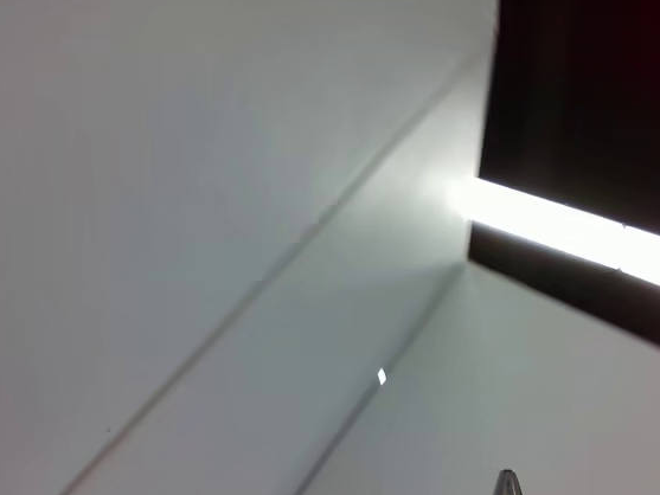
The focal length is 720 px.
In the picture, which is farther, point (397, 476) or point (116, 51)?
point (397, 476)

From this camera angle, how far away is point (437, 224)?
982mm

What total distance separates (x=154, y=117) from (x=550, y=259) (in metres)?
3.007

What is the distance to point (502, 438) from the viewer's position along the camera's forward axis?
93.2 cm

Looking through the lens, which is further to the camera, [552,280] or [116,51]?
[552,280]

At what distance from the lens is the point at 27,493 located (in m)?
0.471

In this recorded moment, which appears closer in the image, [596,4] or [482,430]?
[482,430]

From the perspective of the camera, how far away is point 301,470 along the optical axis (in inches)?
34.56

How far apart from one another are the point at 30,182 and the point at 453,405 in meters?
0.708

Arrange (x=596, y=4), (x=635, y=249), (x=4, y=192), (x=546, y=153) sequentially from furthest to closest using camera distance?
(x=546, y=153) > (x=596, y=4) > (x=635, y=249) > (x=4, y=192)

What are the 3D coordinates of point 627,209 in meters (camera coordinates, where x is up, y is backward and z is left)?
(0.134, -2.551, -1.040)

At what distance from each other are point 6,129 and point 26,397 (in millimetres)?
169

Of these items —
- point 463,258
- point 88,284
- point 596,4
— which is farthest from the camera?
point 596,4

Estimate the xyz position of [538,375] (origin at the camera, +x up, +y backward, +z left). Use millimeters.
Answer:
(-177, -994, -287)

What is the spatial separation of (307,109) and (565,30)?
6.558ft

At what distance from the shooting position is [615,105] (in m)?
2.371

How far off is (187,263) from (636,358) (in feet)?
2.407

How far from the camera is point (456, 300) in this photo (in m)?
1.092

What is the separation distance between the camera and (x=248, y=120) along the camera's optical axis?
0.524 m

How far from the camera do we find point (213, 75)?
1.562ft

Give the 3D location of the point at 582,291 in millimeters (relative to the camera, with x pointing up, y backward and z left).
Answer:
(-197, -3198, -1112)

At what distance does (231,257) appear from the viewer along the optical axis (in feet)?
1.875

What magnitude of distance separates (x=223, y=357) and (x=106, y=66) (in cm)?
29.2
